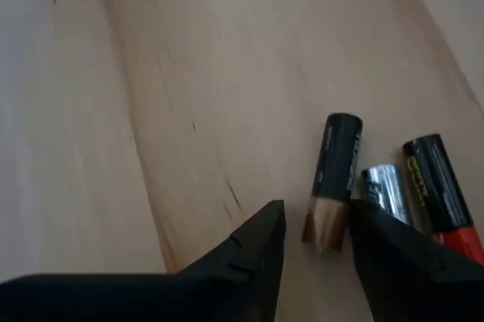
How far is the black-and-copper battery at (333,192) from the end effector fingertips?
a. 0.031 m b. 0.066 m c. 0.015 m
c
